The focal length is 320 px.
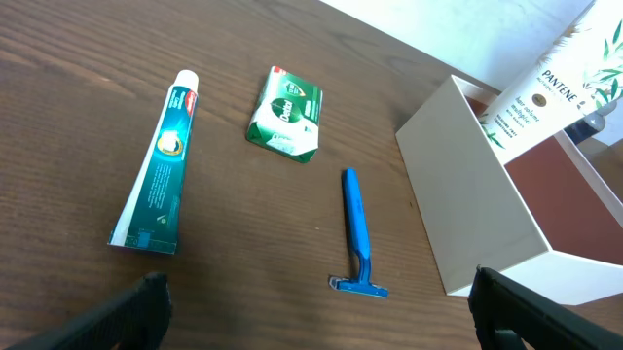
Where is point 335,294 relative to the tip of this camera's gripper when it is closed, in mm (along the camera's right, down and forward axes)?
(15, 48, 123)

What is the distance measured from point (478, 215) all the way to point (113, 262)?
0.252 m

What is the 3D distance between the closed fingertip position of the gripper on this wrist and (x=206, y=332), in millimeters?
106

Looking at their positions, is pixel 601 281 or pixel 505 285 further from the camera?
pixel 601 281

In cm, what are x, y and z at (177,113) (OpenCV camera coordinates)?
(-9.6, -4.4, 22.2)

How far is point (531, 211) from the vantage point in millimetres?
395

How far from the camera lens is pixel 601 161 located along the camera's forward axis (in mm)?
732

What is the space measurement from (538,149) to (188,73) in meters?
0.420

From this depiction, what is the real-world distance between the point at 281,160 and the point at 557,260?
8.30 inches

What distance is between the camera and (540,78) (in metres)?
0.262

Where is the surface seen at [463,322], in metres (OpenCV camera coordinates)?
(0.122, 0.120, 0.256)

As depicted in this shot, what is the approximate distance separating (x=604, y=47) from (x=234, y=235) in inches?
12.03

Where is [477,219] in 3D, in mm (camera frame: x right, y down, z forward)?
(129, 35, 250)

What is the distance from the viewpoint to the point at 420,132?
0.338 m

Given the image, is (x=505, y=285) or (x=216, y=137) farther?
(x=216, y=137)

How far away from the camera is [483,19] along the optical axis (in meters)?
0.566

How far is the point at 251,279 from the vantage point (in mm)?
198

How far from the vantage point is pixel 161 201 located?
18.8 cm

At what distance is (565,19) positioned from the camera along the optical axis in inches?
22.65

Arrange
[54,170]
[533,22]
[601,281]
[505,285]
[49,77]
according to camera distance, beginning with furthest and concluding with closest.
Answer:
1. [533,22]
2. [601,281]
3. [49,77]
4. [54,170]
5. [505,285]

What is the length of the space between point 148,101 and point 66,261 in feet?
0.427

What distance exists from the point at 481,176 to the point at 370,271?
121 mm

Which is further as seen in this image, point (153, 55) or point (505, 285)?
point (153, 55)

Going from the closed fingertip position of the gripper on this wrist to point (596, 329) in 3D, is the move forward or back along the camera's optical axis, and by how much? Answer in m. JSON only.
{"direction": "back", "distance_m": 0.036}

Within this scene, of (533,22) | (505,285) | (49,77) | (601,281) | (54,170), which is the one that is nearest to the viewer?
(505,285)

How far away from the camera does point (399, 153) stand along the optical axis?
36.1cm

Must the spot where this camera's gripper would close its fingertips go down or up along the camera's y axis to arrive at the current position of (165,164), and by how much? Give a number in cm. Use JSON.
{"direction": "up", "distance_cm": 4.1}
